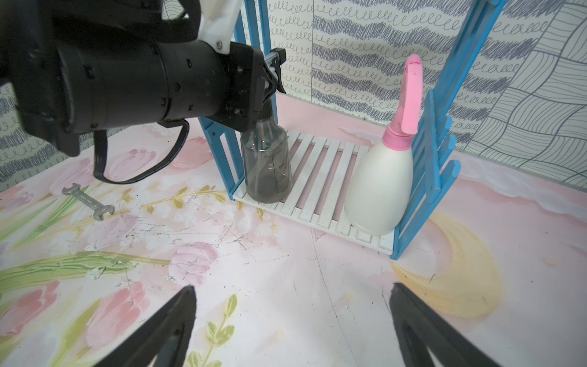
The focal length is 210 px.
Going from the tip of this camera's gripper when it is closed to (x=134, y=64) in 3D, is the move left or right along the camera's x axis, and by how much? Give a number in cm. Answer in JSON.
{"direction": "left", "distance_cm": 8.7}

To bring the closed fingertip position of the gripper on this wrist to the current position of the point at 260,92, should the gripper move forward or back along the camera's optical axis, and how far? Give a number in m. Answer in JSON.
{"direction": "forward", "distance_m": 0.088}

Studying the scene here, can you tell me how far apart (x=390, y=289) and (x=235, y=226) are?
250 millimetres

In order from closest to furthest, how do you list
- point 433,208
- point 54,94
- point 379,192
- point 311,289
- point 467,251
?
point 54,94 → point 433,208 → point 379,192 → point 311,289 → point 467,251

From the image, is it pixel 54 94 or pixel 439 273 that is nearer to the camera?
pixel 54 94

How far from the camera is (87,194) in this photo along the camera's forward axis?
415 millimetres

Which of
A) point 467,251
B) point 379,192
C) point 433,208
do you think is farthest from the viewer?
point 467,251

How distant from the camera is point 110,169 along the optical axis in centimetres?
46.0

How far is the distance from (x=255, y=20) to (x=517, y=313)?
513 millimetres

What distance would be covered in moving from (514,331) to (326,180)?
0.30 meters

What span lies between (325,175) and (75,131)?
338mm

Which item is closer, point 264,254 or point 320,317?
point 320,317

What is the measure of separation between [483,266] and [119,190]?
25.27 inches

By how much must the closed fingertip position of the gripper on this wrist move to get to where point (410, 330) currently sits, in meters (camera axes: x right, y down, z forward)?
(0.047, 0.005, -0.013)

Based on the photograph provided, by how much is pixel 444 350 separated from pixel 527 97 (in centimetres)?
51.6

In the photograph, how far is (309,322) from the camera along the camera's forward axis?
25.8cm

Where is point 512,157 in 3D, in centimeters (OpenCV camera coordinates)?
(46.3, -4.2, 42.8)

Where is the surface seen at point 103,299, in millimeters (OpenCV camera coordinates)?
(-261, 157, 286)

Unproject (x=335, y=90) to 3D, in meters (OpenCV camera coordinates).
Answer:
(0.126, -0.232, 0.577)

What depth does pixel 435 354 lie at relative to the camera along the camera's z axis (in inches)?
2.64

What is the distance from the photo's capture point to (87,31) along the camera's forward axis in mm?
99

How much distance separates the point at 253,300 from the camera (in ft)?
0.91

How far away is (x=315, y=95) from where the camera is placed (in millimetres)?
625

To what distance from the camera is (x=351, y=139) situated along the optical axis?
0.49m

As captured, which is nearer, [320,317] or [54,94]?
[54,94]

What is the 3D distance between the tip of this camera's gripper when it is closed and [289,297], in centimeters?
20.6

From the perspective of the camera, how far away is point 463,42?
0.807 ft
